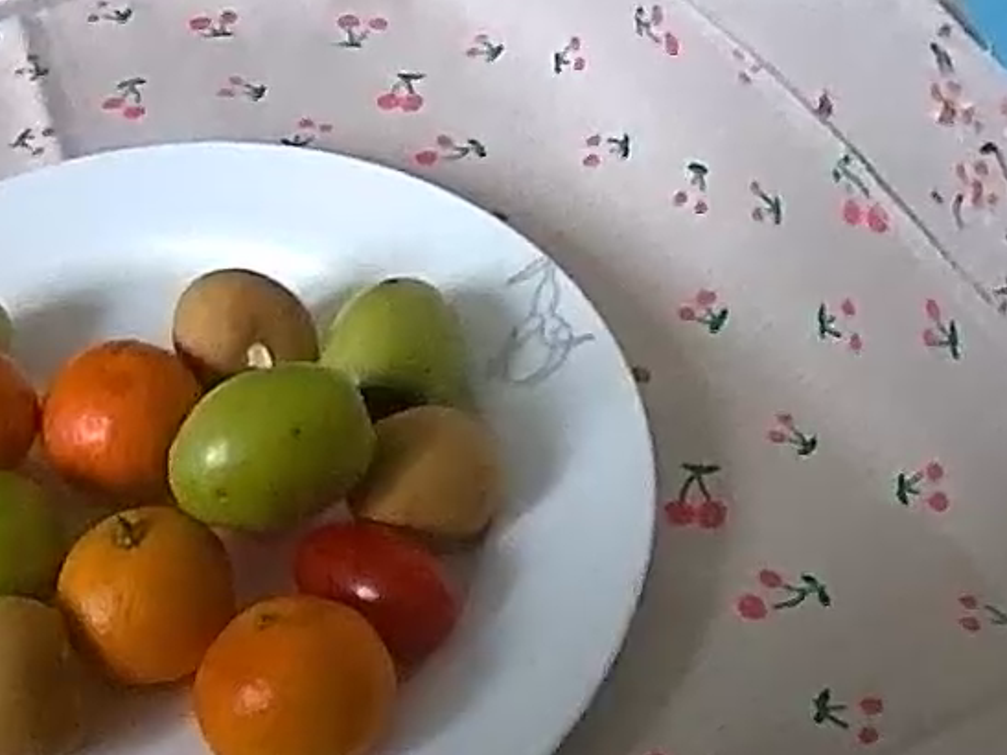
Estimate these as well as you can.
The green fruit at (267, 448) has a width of 3 centimetres.
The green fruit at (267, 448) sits 22 centimetres from the camera.
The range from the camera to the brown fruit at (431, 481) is 24 centimetres.
